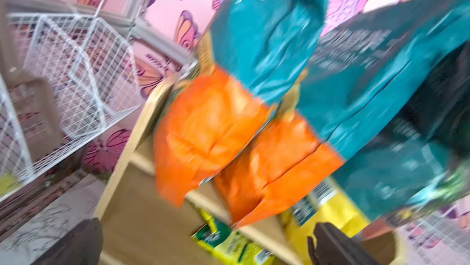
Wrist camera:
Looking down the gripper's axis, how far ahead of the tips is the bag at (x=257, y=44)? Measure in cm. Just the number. 14.5
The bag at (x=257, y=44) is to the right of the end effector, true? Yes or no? Yes
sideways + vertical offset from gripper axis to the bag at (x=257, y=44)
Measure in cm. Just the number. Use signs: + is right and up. 4.5, 4.2
